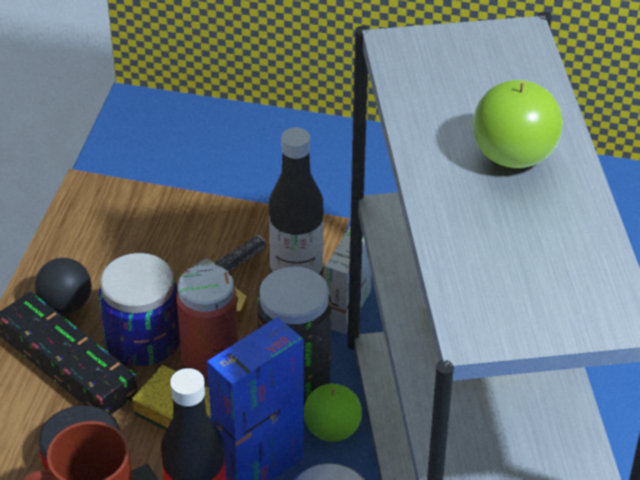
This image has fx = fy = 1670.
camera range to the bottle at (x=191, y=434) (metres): 1.56
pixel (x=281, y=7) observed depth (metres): 2.09
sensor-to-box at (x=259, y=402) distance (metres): 1.63
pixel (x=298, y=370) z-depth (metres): 1.65
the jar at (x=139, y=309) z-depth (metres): 1.78
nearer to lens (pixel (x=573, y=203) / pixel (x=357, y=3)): pixel (x=573, y=203)
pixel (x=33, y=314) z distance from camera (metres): 1.85
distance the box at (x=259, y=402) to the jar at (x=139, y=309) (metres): 0.21
